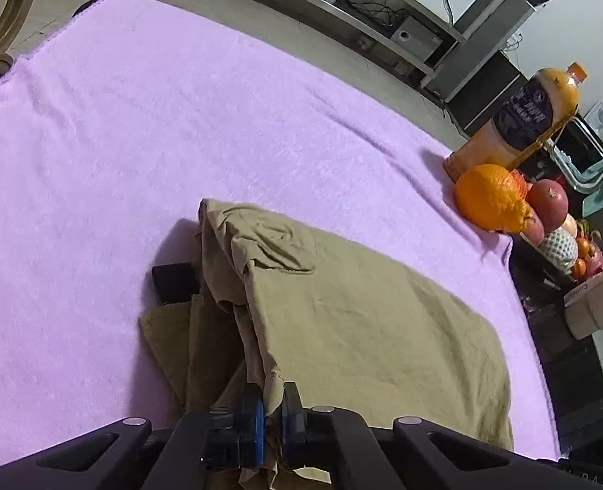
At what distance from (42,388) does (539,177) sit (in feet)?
7.774

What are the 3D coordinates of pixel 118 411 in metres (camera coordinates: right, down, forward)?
(-0.094, 0.083, 0.176)

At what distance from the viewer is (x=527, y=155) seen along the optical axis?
54.9 cm

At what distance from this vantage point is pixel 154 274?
23.5cm

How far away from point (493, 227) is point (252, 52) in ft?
1.362

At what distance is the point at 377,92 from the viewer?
6.264 feet

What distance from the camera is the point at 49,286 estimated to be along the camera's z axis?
19.4cm

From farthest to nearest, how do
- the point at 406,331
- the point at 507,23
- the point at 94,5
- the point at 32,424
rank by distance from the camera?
the point at 507,23 → the point at 94,5 → the point at 406,331 → the point at 32,424

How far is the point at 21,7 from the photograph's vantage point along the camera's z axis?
0.294 m

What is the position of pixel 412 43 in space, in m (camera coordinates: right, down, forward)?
(0.681, -1.245, 2.153)

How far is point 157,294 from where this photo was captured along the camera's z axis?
0.230 meters

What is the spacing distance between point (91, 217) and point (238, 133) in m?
0.182

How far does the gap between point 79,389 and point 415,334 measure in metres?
0.211

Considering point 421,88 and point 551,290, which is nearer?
point 551,290

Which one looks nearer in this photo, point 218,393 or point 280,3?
point 218,393

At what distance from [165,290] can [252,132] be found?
213 millimetres

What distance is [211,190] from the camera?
30.9 cm

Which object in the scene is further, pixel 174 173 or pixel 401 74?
pixel 401 74

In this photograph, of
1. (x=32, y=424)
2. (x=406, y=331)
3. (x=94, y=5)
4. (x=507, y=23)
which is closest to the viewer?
(x=32, y=424)

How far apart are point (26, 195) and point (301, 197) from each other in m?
0.233

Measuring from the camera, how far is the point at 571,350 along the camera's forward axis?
56.3cm

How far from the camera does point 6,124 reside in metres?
0.238

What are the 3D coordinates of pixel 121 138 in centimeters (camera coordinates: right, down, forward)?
(-14.2, -9.0, 29.2)
